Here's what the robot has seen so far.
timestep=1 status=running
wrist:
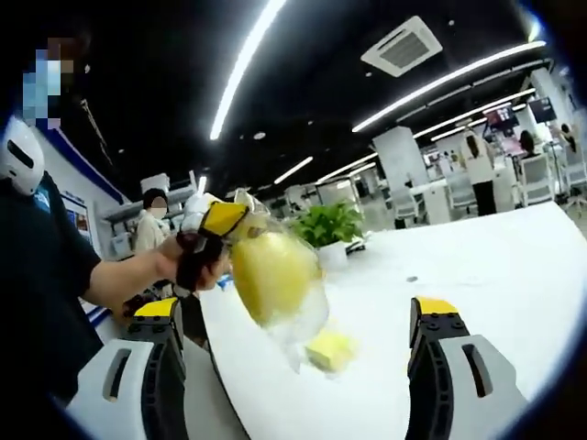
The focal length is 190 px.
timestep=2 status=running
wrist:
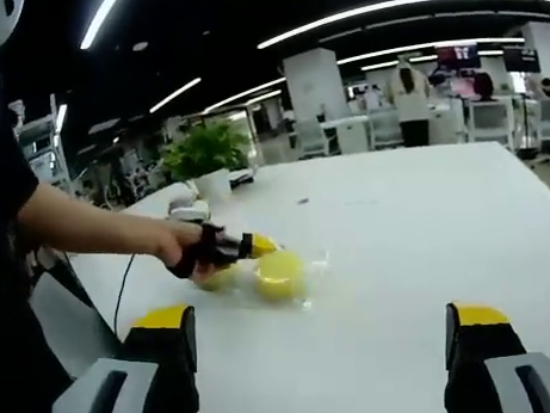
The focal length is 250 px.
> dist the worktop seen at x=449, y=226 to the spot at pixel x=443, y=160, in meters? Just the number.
0.46
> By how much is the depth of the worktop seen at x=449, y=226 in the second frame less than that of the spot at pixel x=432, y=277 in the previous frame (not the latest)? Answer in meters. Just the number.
0.08
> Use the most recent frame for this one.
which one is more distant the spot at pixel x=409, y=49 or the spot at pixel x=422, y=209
spot at pixel x=409, y=49
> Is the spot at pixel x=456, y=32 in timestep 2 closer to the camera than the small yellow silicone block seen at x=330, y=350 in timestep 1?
No
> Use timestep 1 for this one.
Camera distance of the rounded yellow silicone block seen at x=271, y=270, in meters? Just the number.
0.13
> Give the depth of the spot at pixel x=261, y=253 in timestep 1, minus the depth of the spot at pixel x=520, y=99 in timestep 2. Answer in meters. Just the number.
-1.69
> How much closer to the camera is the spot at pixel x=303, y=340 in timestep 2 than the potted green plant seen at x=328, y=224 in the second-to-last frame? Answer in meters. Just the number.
0.57
